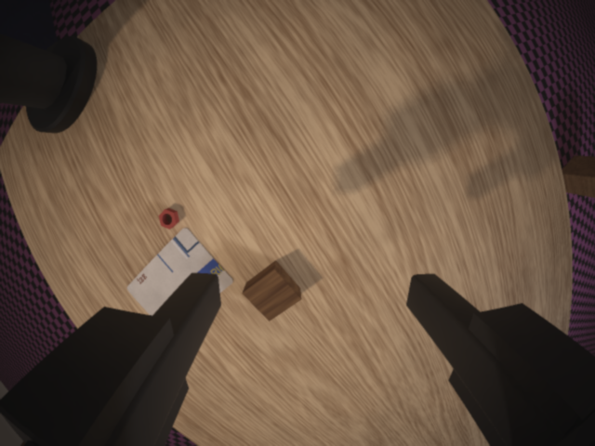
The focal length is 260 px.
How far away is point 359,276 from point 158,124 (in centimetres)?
18.5

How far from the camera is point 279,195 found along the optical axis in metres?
0.174

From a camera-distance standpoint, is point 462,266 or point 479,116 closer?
point 479,116

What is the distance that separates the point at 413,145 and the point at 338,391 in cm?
22.6

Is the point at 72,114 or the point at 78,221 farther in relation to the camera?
the point at 78,221

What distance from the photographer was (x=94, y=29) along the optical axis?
0.450 feet

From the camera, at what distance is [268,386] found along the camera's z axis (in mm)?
209

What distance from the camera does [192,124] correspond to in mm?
162

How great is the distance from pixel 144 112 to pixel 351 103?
15.0 centimetres

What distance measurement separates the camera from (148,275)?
183mm

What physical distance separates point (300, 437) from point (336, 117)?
324mm

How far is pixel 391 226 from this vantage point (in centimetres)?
18.0

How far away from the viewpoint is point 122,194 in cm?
17.0

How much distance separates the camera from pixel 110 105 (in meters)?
0.155

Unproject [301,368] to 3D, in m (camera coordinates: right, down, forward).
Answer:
(0.004, 0.128, 0.204)

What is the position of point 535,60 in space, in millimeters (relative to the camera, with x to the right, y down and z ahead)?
(1292, -883, 790)
